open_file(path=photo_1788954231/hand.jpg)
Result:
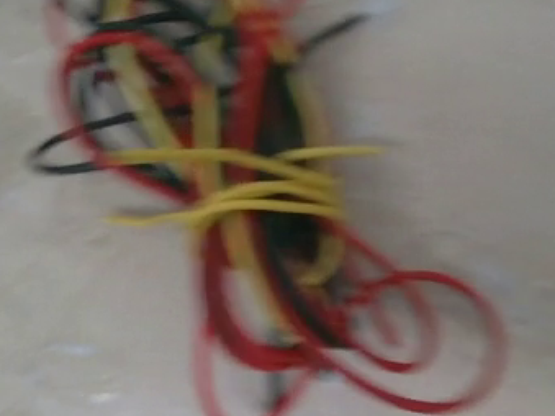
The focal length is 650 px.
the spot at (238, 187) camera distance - 18.3 cm
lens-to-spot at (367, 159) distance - 22.2 cm
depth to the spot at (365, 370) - 20.9 cm
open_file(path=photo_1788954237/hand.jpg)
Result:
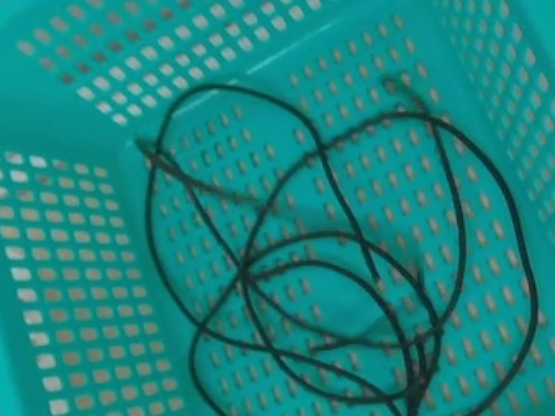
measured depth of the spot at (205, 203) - 36.4 cm
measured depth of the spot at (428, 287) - 30.7 cm
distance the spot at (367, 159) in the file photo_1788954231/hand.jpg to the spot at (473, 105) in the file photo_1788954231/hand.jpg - 4.0 cm
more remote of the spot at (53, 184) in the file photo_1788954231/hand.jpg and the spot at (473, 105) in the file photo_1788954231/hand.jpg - the spot at (53, 184) in the file photo_1788954231/hand.jpg
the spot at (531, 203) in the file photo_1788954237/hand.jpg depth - 28.9 cm
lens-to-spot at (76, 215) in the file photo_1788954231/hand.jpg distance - 24.8 cm
